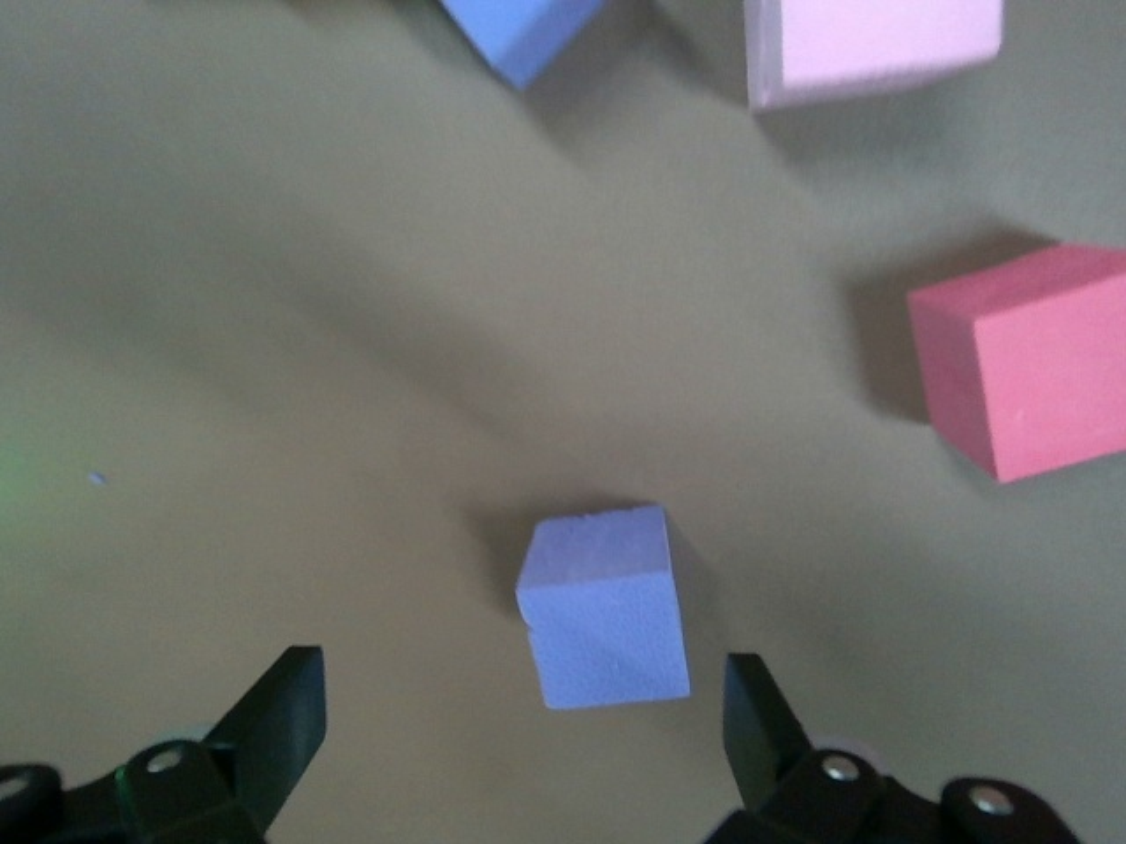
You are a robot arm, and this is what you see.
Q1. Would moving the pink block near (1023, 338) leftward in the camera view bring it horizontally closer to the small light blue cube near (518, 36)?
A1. yes

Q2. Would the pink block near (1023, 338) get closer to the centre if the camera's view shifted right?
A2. yes

